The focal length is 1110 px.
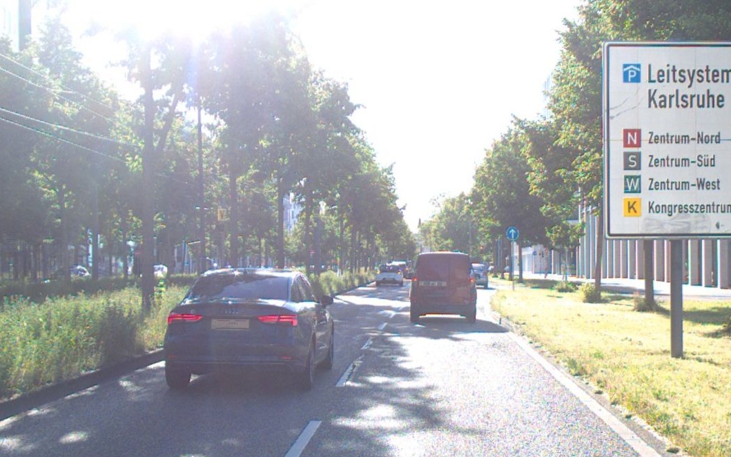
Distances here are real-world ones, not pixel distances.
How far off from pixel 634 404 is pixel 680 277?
67924mm

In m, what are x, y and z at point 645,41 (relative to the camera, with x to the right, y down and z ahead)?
(5.51, -3.51, 21.71)

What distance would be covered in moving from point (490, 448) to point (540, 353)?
390 inches

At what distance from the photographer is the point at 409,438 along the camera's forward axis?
403 inches

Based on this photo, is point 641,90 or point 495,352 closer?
point 641,90

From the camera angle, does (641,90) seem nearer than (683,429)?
No

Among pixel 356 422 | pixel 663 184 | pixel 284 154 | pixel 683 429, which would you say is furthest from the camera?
pixel 284 154

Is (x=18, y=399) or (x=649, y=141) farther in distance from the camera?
(x=649, y=141)

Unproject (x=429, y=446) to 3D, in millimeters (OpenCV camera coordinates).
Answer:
(554, 1814, 9680)

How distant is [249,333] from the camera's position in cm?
1219

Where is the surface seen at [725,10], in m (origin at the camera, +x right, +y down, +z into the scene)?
(6.61, -3.82, 20.13)

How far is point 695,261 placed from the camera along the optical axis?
73087 mm

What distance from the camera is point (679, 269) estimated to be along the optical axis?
76.9 metres

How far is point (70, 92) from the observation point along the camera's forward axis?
51.7 m

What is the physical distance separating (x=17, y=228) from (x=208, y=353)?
6343cm

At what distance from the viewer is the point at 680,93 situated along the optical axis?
686 inches

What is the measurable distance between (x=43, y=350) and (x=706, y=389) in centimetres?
769

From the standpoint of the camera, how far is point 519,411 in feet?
39.0

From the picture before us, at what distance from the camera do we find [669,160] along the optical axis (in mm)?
17431

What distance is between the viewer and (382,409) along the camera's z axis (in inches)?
485

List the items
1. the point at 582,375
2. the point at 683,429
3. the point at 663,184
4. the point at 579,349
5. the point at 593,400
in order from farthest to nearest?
the point at 579,349 > the point at 663,184 > the point at 582,375 > the point at 593,400 > the point at 683,429

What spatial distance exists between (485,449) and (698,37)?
12.0 meters

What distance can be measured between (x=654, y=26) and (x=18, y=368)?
14703mm
